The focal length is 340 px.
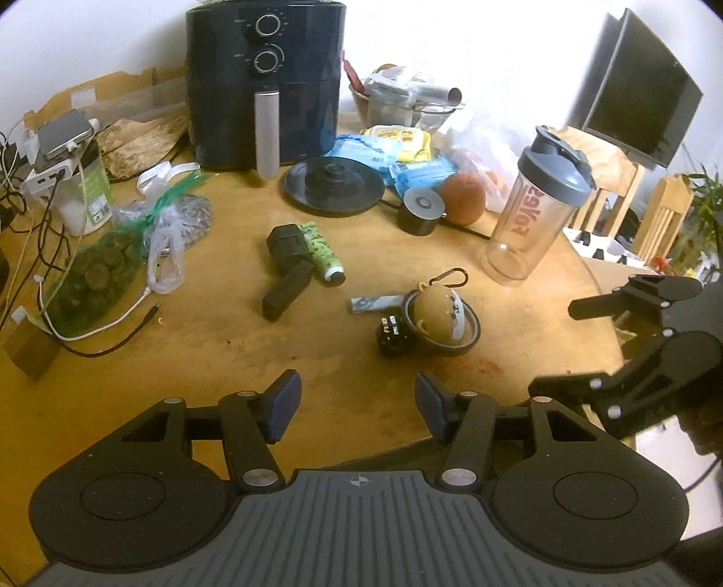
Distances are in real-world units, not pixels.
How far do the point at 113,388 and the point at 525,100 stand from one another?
113.8 cm

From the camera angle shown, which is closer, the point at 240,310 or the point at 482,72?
the point at 240,310

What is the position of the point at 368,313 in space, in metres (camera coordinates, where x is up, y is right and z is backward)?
(-0.010, 0.008, -0.328)

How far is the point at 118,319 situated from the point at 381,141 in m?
0.443

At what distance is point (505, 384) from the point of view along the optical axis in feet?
0.981

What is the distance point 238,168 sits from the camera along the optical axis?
0.448 m

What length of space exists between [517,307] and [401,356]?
0.539 ft

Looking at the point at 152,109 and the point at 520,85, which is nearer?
the point at 152,109

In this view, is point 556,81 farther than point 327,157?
Yes

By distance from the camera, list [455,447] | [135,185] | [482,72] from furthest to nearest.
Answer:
1. [482,72]
2. [135,185]
3. [455,447]

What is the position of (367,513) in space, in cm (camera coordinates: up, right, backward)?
(-3.7, 0.1, -5.1)

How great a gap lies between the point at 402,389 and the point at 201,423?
218mm

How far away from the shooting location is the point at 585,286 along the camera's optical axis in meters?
0.413

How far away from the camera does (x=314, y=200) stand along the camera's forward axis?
16.03 inches

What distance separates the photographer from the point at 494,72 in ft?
2.342

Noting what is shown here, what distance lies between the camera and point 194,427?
0.279 ft

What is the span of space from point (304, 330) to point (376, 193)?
0.734ft

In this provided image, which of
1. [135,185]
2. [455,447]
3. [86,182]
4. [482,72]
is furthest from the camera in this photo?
[482,72]

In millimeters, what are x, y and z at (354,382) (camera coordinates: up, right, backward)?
(-68, -5, -282)

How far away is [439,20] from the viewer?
585 millimetres

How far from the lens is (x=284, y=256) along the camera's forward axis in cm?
32.0

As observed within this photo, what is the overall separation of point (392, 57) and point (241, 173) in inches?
19.94

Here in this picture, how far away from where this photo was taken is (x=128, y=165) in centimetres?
42.0
